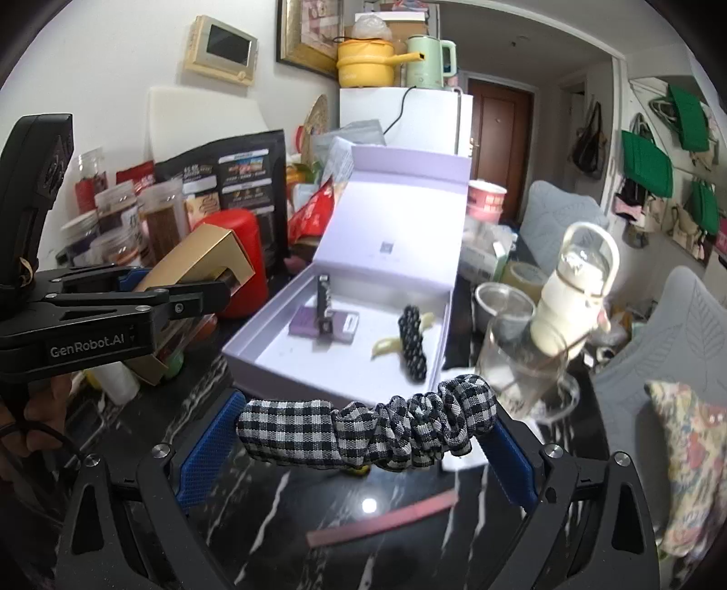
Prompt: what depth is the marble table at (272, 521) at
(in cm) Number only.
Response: 18.4

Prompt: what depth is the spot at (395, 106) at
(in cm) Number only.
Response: 82.7

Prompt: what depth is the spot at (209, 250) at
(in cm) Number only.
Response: 13.9

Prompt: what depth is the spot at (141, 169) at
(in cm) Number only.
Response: 33.5

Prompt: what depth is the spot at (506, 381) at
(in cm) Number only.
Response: 20.9

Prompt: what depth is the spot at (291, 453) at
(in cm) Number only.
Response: 8.3

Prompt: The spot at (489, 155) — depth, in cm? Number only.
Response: 307.5

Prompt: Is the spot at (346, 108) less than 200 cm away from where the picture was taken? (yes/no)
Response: yes

